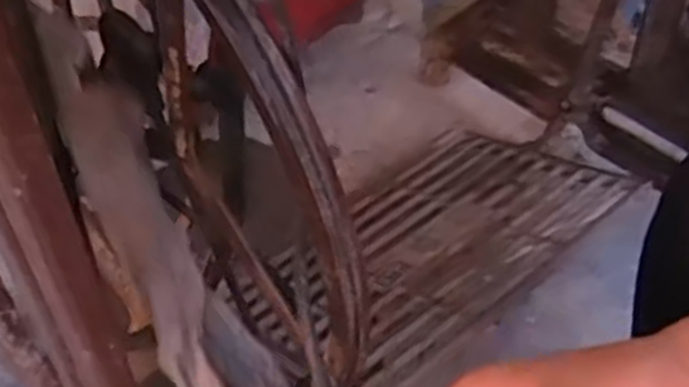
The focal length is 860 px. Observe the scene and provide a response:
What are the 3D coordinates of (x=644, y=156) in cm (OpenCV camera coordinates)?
(27.6, -3.4, 77.4)

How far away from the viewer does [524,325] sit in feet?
2.456

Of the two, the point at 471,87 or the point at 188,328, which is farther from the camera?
the point at 471,87

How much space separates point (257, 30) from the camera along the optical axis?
0.269 m

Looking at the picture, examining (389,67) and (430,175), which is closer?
(430,175)

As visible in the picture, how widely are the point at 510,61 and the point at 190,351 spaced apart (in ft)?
1.862

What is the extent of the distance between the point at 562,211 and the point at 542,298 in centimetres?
8.6

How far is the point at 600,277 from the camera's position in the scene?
29.44 inches

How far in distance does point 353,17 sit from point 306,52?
6.9 cm

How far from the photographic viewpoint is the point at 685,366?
30.4 centimetres

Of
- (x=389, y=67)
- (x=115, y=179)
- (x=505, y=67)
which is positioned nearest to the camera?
(x=115, y=179)

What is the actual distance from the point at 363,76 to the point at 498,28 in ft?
0.659

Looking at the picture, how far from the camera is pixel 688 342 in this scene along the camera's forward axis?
0.313 meters

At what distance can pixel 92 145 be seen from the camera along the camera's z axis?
35.9cm

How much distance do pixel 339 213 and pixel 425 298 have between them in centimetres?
37.9

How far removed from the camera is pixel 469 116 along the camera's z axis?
915mm

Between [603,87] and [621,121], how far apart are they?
0.036m

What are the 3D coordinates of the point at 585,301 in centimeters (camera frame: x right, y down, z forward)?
(21.3, 9.6, 75.0)

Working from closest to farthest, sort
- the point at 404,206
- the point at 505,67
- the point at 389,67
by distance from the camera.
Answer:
the point at 404,206
the point at 505,67
the point at 389,67

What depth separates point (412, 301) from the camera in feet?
2.156

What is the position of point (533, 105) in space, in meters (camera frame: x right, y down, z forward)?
(0.189, -0.088, 0.845)

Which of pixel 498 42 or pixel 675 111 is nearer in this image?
pixel 675 111

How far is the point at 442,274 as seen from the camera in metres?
0.689
